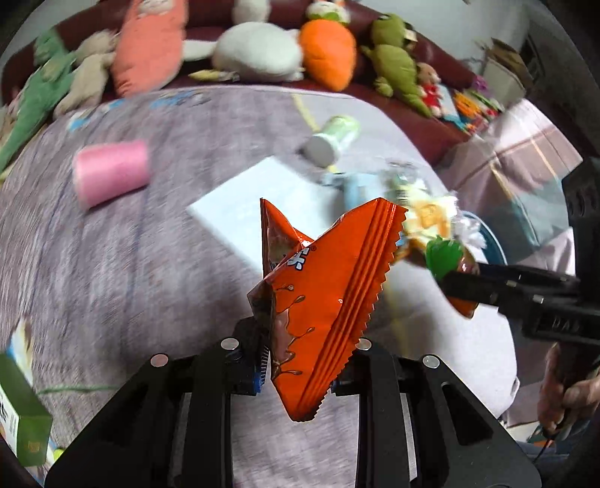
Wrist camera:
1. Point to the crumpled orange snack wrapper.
(322,296)
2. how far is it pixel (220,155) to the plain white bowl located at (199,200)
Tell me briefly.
This photo doesn't show any plain white bowl.
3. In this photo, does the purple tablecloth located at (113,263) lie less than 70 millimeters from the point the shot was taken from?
No.
